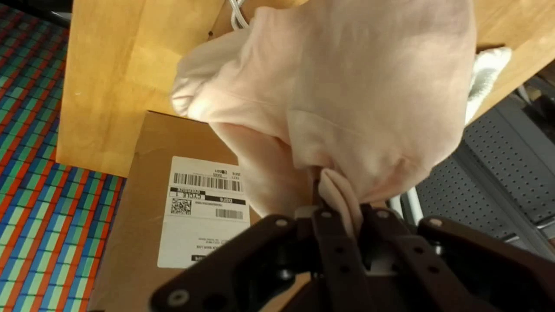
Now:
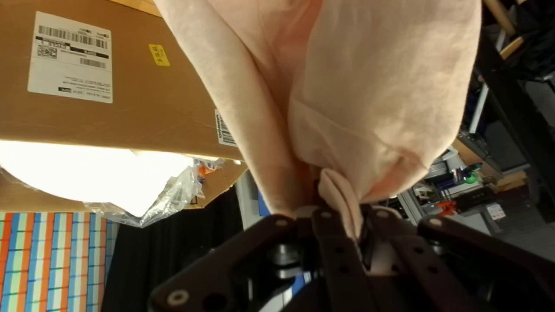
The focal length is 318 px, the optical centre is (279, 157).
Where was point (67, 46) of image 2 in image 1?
[202, 195]
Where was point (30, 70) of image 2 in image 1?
[161, 236]
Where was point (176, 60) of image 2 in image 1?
hidden
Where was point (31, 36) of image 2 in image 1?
[165, 188]
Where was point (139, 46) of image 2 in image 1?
hidden
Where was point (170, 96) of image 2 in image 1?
hidden
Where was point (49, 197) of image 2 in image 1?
out of view
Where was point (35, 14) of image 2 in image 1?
[171, 160]
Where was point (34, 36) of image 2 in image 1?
[169, 188]
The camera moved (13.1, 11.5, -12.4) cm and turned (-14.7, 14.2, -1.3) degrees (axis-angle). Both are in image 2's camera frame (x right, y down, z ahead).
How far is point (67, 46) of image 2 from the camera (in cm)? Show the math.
Match in image 1: (202, 195)
Lens distortion: small
Without the rotation = (202, 195) rotated by (14.7, -14.2, 1.3) degrees = (110, 109)
Disparity in y = 109 − 46 = 63 px
Pixels from centre = 109 − 157 = -48 px
Depth = (focal length × move down − pixels from centre × move ahead) / disparity = (318 × 11.5 − (-48) × (-12.4)) / 63 = (3657 − 595.2) / 63 = 3061.8 / 63 = 48.6 cm
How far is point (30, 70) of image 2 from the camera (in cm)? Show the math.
Match in image 1: (161, 236)
Lens distortion: small
Without the rotation = (161, 236) rotated by (14.7, -14.2, 1.3) degrees = (64, 153)
Disparity in y = 153 − 70 = 83 px
Pixels from centre = 153 − 157 = -4 px
Depth = (focal length × move down − pixels from centre × move ahead) / disparity = (318 × 11.5 − (-4) × (-12.4)) / 83 = (3657 − 49.6) / 83 = 3607.4 / 83 = 43.5 cm
